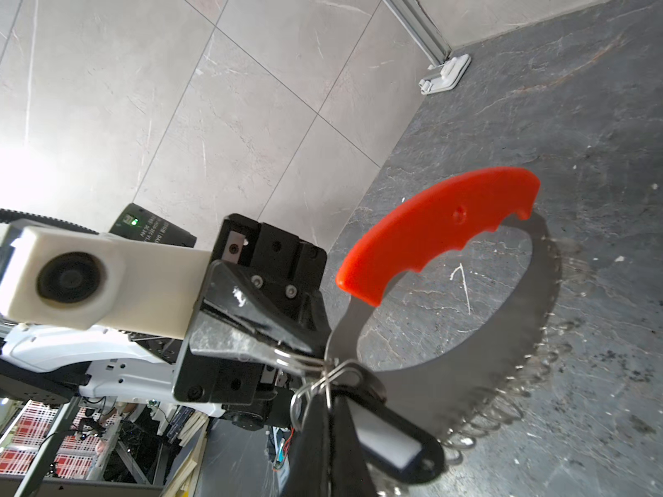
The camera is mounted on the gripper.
Depth of the spot at pixel x=218, y=175 from the viewer? Measure in centimeters. Answer in a sentence. Answer: It's roughly 65.0 centimetres from the lens.
How far do you reckon the spot at pixel x=218, y=175 is from the spot at pixel x=143, y=86? Measure in centimeters. Tell me briefly. Answer: Roughly 20.3 centimetres.
Tell me the distance between the camera and the spot at pixel x=94, y=118. Measure in centimeters. Tell me briefly. Answer: 55.1 centimetres.
Between the spot at pixel x=486, y=21 and the spot at pixel x=69, y=71, what's the distance? Measure in centimeters. Tell me briefly. Answer: Roughly 78.6 centimetres in a straight line.
What's the distance from my viewpoint to the spot at pixel x=143, y=86? Measure in centimeters. Tell me briefly. Answer: Maybe 55.7 centimetres.
distance camera the spot at pixel x=110, y=162
Measure in centimeters. Answer in a sentence. Answer: That's 58.2 centimetres.
